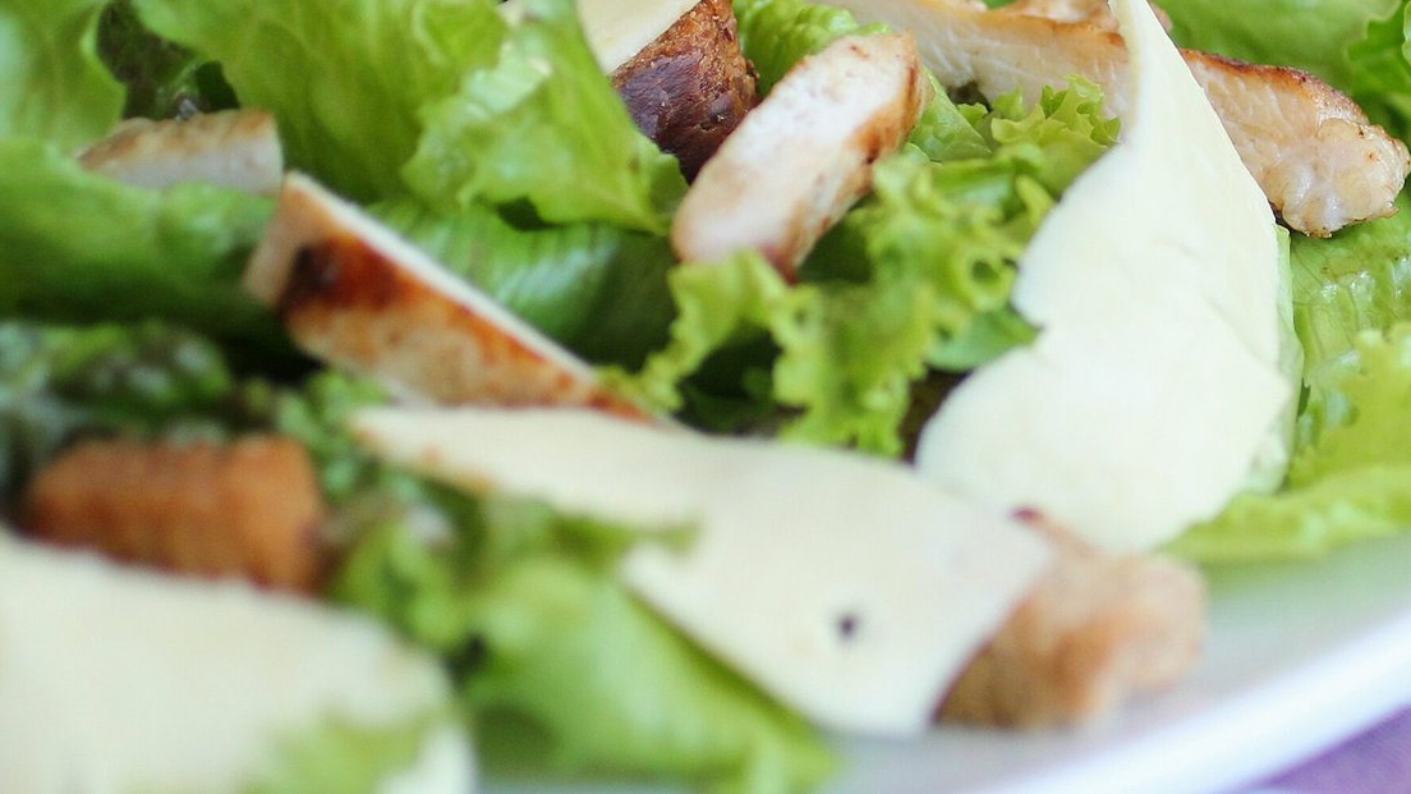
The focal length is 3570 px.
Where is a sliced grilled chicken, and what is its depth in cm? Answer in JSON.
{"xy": [1044, 54], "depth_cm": 36.7}
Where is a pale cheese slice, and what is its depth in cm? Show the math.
Position in the image: (759, 551)
Edge pixels: (373, 411), (993, 630)
Apparent size = sqrt((993 - 373)^2 + (630 - 411)^2) = 658 px
True size ≈ 5.4 cm
Depth = focal length * true size / apparent size = 3570 * 5.4 / 658 = 29.3 cm
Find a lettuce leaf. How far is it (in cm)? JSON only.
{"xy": [1297, 30], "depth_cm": 39.1}
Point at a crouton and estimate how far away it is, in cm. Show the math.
Position in the image: (189, 508)
Edge pixels: (28, 490), (322, 523)
Apparent size = sqrt((322 - 28)^2 + (523 - 490)^2) = 296 px
True size ≈ 2.3 cm
Depth = focal length * true size / apparent size = 3570 * 2.3 / 296 = 27.7 cm
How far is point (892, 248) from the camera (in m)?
0.314
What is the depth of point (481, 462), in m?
0.291
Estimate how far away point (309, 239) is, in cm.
30.4
